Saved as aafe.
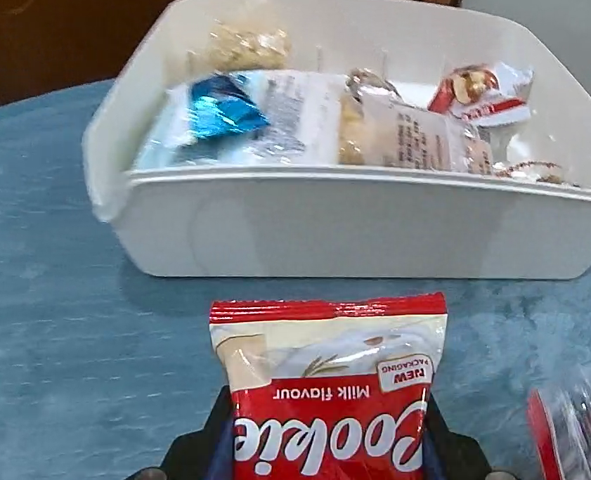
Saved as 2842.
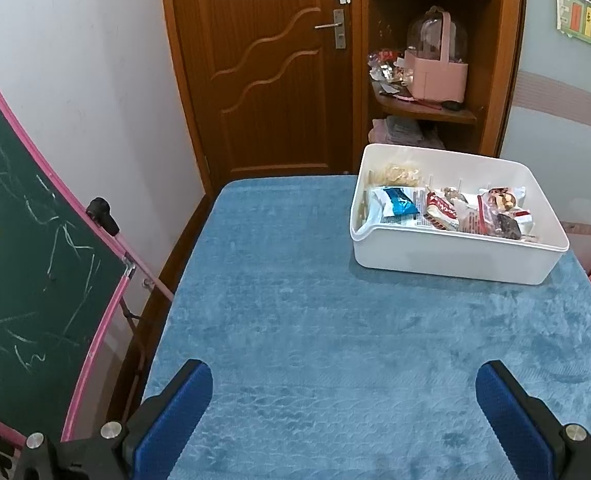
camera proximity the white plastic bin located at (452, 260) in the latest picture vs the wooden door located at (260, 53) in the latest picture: The white plastic bin.
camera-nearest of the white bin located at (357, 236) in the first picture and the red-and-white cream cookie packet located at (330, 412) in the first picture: The red-and-white cream cookie packet.
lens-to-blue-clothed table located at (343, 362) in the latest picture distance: 33.4 centimetres.
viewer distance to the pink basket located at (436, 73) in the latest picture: 81.4 centimetres.
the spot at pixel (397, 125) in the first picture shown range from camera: 25.2 centimetres.
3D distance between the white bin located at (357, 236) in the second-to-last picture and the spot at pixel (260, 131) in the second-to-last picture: 7.2 centimetres.
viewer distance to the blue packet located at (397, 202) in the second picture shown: 41.0 centimetres.
